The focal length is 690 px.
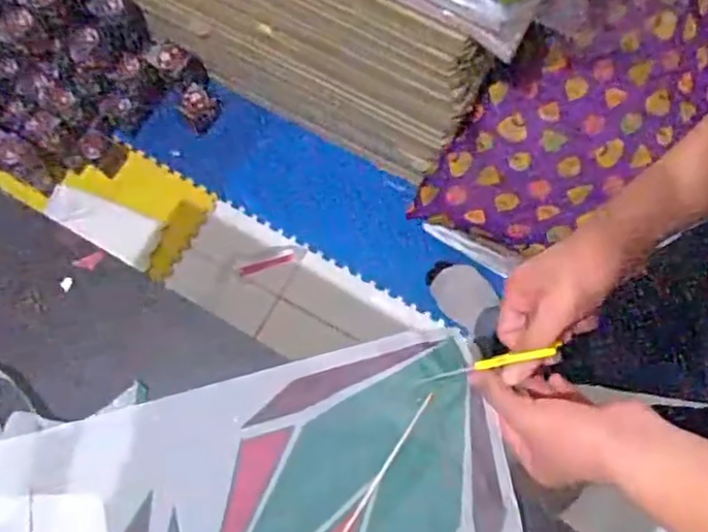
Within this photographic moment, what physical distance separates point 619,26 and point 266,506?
2.836ft

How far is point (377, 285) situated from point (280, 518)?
2.653 feet

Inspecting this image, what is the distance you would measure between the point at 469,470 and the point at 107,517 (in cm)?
27.8

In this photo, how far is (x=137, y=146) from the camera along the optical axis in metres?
1.39

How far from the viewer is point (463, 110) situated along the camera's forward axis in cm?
105.9

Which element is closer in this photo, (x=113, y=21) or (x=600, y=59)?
(x=600, y=59)

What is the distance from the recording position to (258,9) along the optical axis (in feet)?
3.56

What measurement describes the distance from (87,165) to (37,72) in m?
0.18

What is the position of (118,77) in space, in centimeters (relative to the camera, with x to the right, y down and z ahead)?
(-44.5, -35.4, 133.6)

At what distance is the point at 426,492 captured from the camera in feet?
1.70

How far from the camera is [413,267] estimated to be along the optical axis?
1293 mm

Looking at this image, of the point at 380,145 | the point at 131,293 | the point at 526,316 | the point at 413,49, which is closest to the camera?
the point at 526,316

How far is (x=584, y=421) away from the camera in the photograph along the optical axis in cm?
45.7

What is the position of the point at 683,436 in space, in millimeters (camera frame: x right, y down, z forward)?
(209, 108, 425)

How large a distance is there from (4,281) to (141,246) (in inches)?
31.53

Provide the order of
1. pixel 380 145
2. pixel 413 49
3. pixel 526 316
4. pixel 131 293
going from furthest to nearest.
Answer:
pixel 380 145 > pixel 413 49 > pixel 131 293 > pixel 526 316

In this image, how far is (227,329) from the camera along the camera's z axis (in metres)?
0.58

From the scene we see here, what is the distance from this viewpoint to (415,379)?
0.54m

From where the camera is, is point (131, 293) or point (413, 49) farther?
point (413, 49)

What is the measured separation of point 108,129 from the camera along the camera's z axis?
1367 mm

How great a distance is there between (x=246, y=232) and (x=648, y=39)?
777mm

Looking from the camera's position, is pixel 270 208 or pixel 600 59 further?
pixel 270 208

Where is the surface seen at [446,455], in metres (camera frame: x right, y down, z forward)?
(0.071, 0.146, 0.522)
